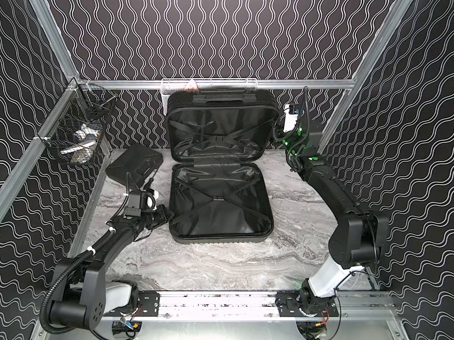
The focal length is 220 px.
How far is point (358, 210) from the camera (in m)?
0.49
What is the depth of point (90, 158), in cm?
80.2
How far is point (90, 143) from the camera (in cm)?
78.7
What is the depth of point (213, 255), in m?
0.87
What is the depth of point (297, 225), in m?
0.95
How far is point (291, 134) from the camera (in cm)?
72.6
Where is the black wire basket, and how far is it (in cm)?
(74, 133), 85.4 cm
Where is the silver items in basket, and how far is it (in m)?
(81, 152), 0.841 m
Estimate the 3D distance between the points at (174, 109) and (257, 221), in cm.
56.9
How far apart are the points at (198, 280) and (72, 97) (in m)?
0.86
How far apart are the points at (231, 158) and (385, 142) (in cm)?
58.4
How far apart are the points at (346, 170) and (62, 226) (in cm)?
125.0
